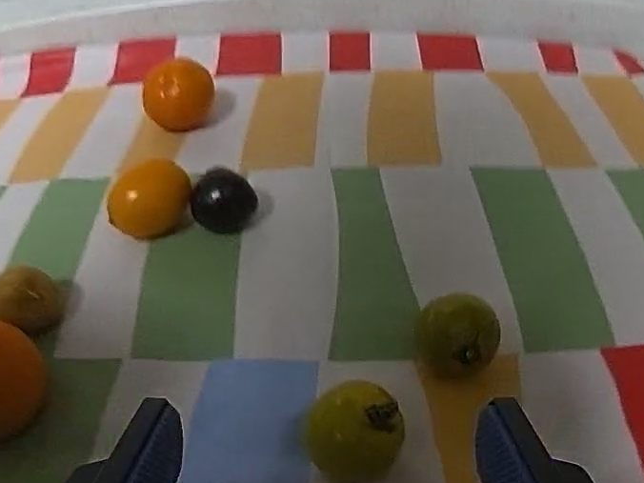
The real-world width of the dark fruit at (222, 203) is close to 1.1 in.
